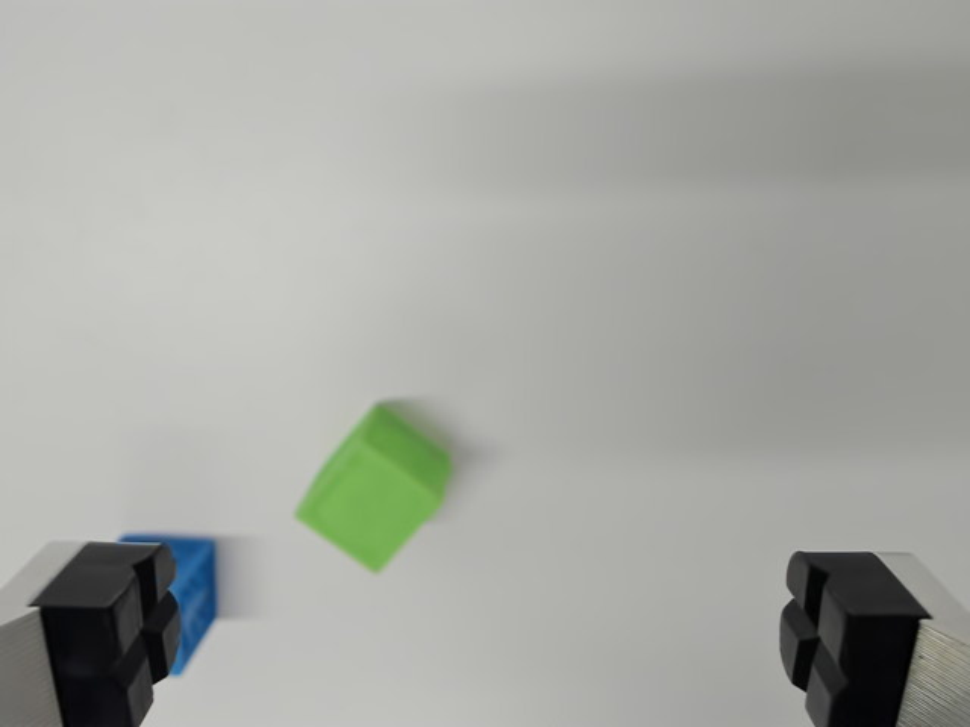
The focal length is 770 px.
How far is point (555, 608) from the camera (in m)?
0.46
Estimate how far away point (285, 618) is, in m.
0.47
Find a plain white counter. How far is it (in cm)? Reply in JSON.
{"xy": [637, 227], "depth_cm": 40.1}
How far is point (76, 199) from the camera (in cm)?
40.1
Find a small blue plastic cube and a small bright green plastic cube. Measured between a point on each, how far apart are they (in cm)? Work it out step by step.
Small blue plastic cube: at (190, 591), depth ≈ 42.0 cm
Small bright green plastic cube: at (376, 486), depth ≈ 38.4 cm
Gap across the image ≈ 12.4 cm
Depth gap = 42.0 - 38.4 = 3.6 cm
Total distance = sqrt(gap across the image^2 + depth gap^2) = sqrt(12.4^2 + 3.6^2) = 12.9 cm
